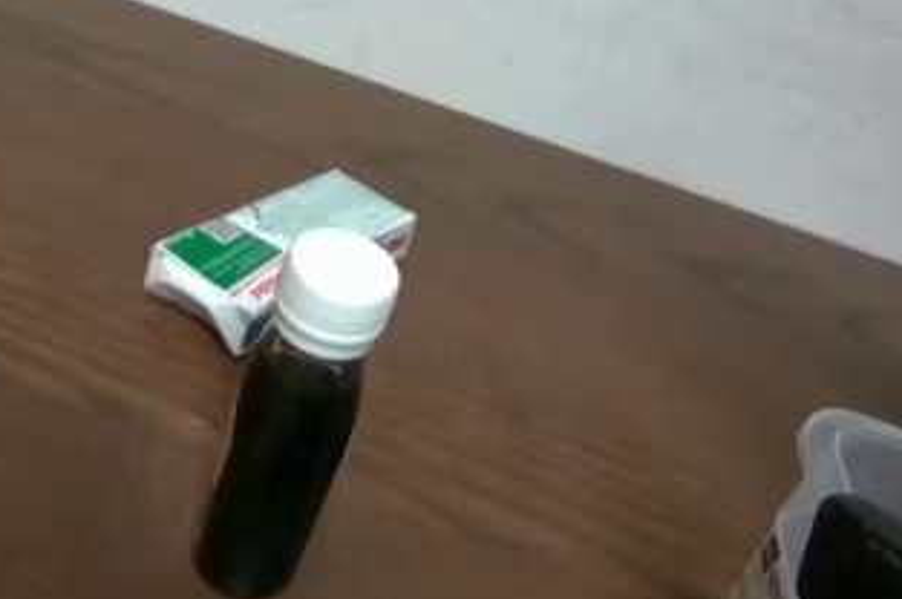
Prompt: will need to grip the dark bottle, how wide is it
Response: approx. 3.2 centimeters

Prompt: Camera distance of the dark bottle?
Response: approx. 23.0 centimeters

